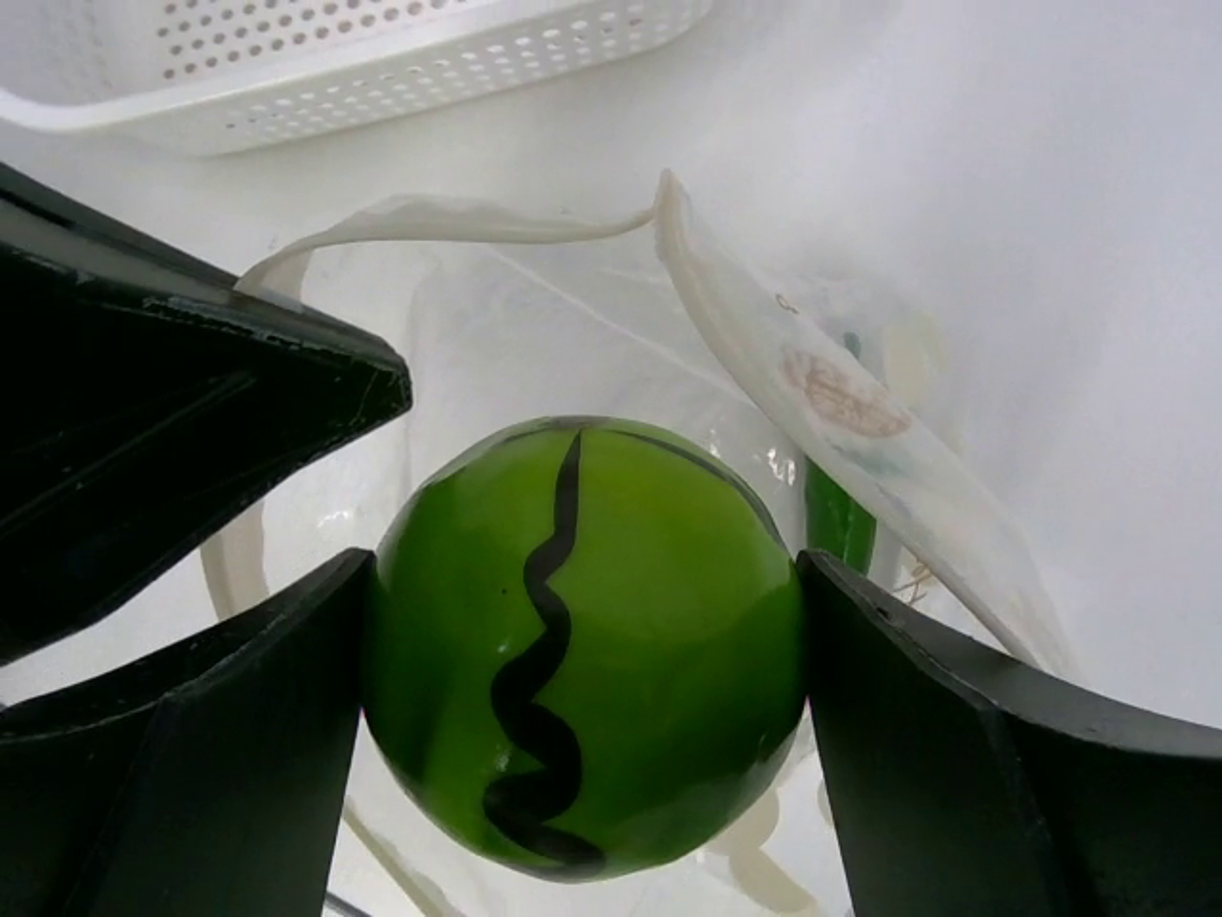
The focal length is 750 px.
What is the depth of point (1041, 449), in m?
0.312
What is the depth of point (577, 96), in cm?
34.4
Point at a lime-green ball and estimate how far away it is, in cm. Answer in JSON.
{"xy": [583, 635], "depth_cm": 10.0}
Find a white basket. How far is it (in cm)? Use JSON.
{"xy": [270, 94], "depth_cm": 28.0}
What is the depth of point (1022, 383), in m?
0.313
